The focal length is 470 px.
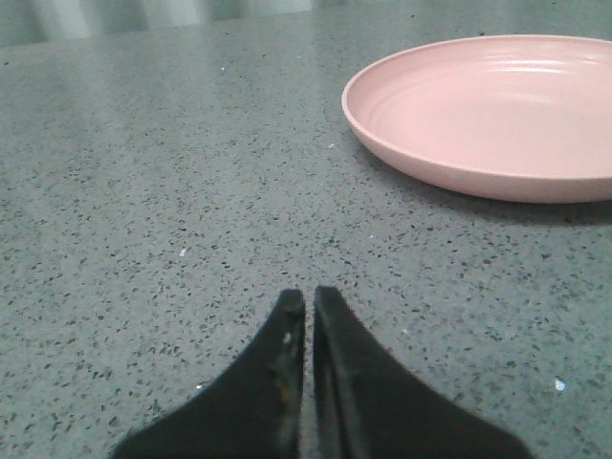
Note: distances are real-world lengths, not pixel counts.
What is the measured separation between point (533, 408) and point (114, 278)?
16.7 cm

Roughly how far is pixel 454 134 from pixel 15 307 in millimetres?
244

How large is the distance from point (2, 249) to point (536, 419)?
9.38 inches

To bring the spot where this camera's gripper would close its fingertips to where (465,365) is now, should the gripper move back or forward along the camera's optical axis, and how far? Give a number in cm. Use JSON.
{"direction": "forward", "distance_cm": 4.0}

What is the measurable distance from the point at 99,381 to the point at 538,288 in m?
0.16

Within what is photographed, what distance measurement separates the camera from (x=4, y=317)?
0.19 metres

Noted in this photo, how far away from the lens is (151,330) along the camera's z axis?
18.0 centimetres

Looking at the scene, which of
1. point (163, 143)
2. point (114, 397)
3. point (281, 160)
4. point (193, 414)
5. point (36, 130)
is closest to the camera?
point (193, 414)

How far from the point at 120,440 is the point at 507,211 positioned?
0.18m

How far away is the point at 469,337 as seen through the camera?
0.17 meters

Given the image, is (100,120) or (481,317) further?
(100,120)

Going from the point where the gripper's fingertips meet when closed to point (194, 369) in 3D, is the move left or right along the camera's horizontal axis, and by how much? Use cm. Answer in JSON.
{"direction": "left", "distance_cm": 3.8}

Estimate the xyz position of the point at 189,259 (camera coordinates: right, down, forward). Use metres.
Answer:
(-0.053, 0.022, 0.213)

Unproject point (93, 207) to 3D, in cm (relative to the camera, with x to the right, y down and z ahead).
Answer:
(-11.6, -0.1, 25.7)

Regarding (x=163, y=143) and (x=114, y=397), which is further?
(x=163, y=143)

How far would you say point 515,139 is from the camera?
0.904 ft

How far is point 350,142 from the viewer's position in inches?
11.70

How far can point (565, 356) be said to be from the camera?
15.7 centimetres

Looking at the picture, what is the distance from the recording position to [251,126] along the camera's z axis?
0.33 meters

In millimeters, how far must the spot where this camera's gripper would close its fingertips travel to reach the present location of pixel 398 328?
65

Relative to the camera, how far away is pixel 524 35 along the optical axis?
337mm

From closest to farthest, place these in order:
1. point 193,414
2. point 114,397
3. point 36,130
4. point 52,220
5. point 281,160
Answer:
point 193,414 < point 114,397 < point 52,220 < point 281,160 < point 36,130

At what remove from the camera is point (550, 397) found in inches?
5.73

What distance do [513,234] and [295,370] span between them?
162 mm

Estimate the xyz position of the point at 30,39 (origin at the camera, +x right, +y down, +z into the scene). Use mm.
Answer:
(-369, -228, 635)

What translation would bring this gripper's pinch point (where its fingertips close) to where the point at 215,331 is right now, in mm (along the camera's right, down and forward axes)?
(-34, 12, 61)

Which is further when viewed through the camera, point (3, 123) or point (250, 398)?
point (3, 123)
